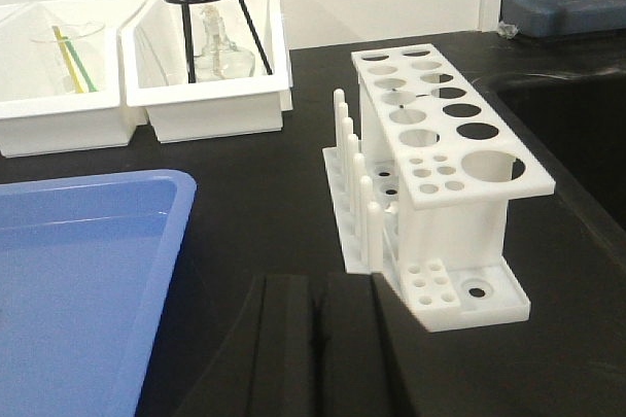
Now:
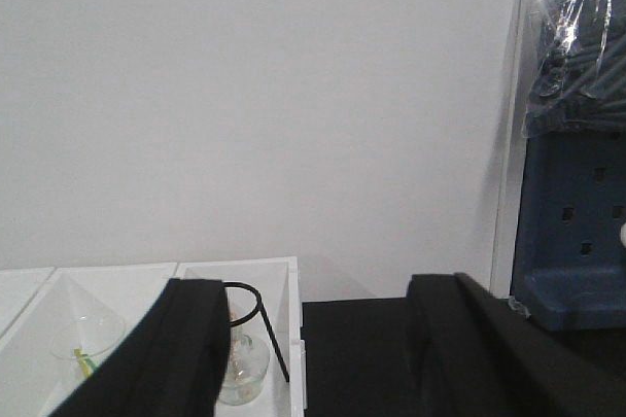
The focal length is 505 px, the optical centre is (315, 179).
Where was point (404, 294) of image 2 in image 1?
[391, 36]
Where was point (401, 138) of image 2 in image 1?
out of view
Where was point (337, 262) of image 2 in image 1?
[321, 0]
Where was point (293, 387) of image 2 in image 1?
[276, 44]
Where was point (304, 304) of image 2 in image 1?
[291, 50]
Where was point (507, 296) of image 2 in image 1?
[496, 24]
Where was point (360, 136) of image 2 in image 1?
out of view
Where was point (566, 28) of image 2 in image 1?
out of view
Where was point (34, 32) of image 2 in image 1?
out of view
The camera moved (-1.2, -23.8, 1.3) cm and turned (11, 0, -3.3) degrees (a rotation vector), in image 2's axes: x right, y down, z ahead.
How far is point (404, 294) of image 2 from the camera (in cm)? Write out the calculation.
Match in image 1: (391, 36)
Lens distortion: small
Corrected for the turn = (391, 36) rotated by (-11, 0, 3.3) degrees = (394, 141)
Shift in y = 141 - 294 = -153 px
Pixels from centre = 141 - 179 = -38 px
Depth = (focal length * move down - pixels from centre * move ahead) / shift = (505 * (-23.8) - (-38) * 1.3) / (-153) = (-12019 - (-49.4)) / (-153) = -11969.6 / (-153) = 78.2 cm
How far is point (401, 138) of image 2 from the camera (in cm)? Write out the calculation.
Match in image 1: out of view, so can't triangulate
Depth by eye: about 69.2 cm
